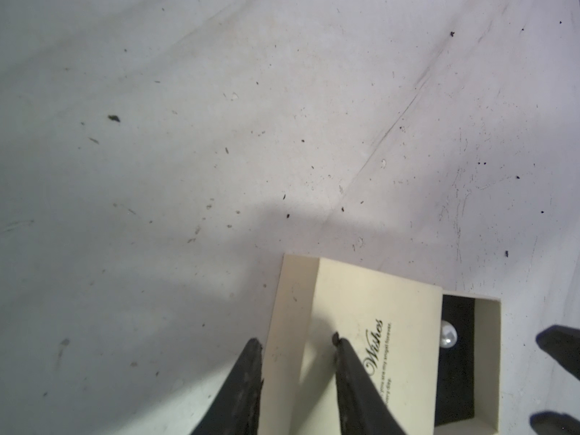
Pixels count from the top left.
depth of point (63,127) (cm):
9
point (176,81) compared to point (538,222), nearer:
point (176,81)
point (573,271) z distance from camera (cm):
29
